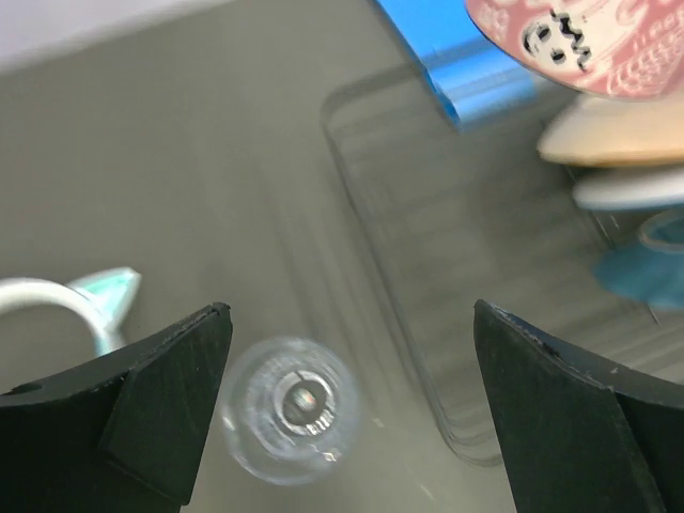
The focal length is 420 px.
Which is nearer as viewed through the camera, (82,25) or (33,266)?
(33,266)

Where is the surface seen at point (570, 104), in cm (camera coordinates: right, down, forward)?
(22.2, -15.3, 41.3)

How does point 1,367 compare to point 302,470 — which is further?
point 1,367

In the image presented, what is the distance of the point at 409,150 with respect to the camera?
400 millimetres

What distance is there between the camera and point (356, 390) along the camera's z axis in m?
0.337

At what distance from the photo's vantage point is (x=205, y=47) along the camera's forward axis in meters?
0.439

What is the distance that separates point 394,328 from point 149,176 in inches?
10.63

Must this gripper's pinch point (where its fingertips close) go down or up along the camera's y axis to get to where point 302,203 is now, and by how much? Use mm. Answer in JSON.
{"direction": "up", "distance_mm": 68}

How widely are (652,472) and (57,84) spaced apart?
547mm

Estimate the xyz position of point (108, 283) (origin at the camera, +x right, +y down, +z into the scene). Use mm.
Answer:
(-197, 22, 341)

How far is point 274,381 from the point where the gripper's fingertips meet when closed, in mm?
215

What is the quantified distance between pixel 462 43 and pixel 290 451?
41.2cm

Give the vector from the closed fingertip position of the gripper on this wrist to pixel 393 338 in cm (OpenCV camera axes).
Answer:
(3.8, 4.8, 19.9)

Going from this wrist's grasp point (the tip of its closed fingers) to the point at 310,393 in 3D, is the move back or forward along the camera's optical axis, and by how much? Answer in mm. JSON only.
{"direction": "forward", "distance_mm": 186}

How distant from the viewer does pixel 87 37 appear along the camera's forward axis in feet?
1.460

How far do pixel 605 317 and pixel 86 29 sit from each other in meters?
0.588

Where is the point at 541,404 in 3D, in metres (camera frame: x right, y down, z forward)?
(0.045, 0.034, 0.095)

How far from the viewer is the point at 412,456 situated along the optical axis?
0.322 m

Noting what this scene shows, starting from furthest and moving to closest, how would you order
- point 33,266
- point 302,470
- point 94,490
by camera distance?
point 33,266, point 302,470, point 94,490

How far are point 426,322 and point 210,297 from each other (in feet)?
0.613

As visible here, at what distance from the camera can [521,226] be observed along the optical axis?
1.234 feet

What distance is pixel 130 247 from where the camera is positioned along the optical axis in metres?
0.374

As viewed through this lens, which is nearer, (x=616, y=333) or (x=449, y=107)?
(x=616, y=333)

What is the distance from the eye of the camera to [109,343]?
1.047ft

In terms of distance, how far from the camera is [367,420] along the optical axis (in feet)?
1.084

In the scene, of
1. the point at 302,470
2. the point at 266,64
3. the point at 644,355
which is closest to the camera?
the point at 302,470

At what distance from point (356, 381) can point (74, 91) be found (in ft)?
1.330
